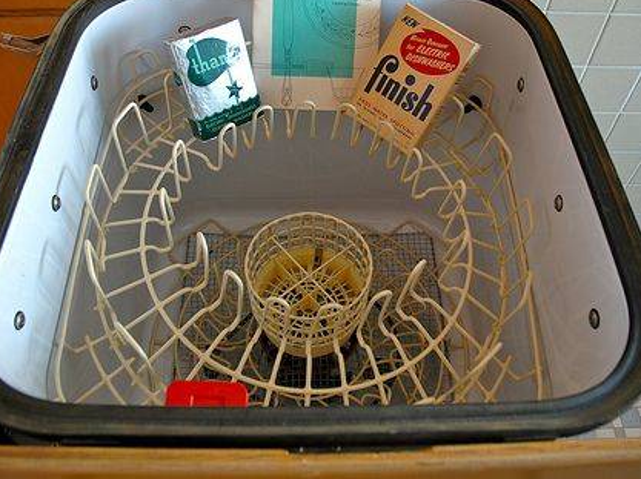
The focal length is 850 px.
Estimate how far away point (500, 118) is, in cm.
94.7
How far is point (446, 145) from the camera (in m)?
0.975
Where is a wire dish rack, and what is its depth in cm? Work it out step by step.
Pixel: (331, 341)
Edges: (73, 263), (529, 272)
Size in the image = √((529 - 73)² + (272 - 263)²) = 456 px
Actual size ≈ 50.4 cm
Depth = focal length · actual size / size in the image = 850 · 50.4 / 456 = 93.9 cm
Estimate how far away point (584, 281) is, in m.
0.760
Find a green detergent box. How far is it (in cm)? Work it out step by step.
Pixel: (215, 77)
Edges: (208, 25), (223, 126)
Size in the image = √((223 - 208)² + (126 - 25)²) = 102 px
Actual size ≈ 10.6 cm
Depth = focal length · actual size / size in the image = 850 · 10.6 / 102 = 88.3 cm
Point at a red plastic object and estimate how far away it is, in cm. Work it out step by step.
Pixel: (206, 393)
Edges: (166, 393), (246, 395)
Size in the image = √((246 - 166)² + (395 - 393)²) = 80 px
Actual size ≈ 6.8 cm
Depth = focal length · actual size / size in the image = 850 · 6.8 / 80 = 72.2 cm
